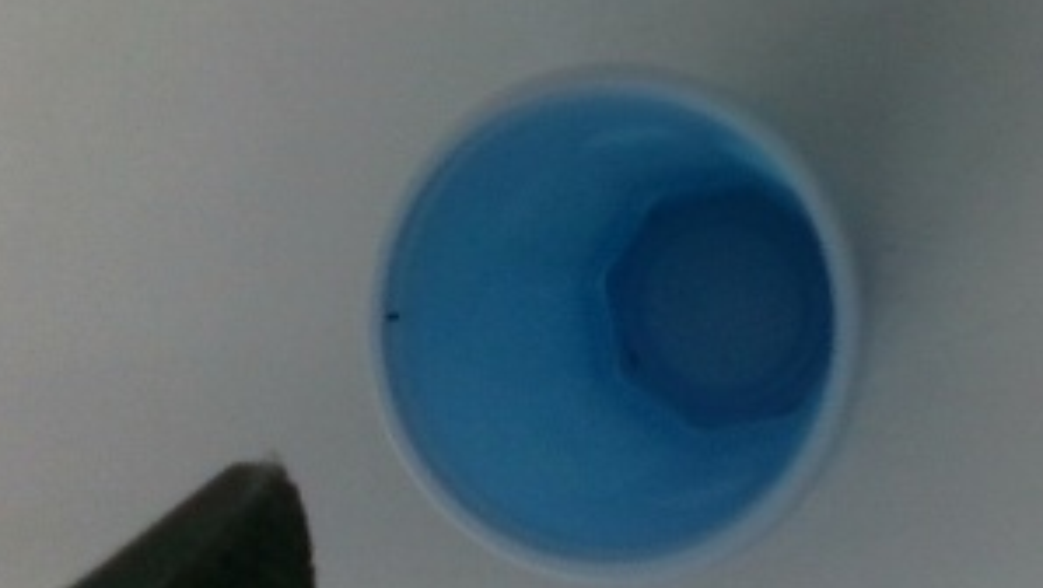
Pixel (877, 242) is zero millimetres above the table.
